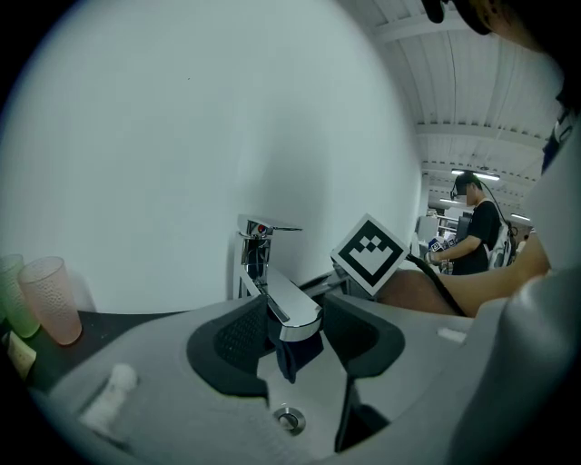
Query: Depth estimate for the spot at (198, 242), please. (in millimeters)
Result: The camera is 189 mm from the spot at (198, 242).
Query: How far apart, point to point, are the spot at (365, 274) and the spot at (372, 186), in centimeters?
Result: approx 56.1 cm
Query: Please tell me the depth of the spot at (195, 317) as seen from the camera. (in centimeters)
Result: Estimated at 5.3 cm.
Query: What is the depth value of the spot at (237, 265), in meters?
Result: Close to 0.173 m.
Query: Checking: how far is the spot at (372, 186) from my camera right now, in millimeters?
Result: 545 mm.
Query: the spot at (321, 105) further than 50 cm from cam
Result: no
